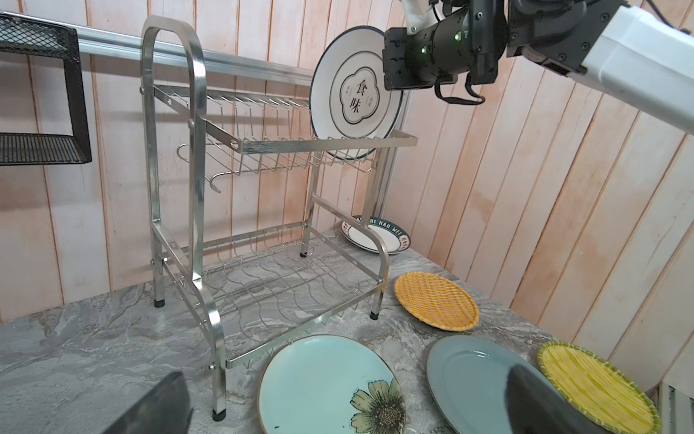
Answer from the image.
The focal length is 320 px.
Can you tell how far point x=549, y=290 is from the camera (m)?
0.733 m
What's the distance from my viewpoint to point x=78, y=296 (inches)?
21.0 in
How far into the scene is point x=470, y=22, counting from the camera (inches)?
11.1 in
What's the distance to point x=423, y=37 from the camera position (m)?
0.345 m
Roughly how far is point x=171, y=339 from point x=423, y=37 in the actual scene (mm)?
520 mm
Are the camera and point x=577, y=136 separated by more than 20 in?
yes
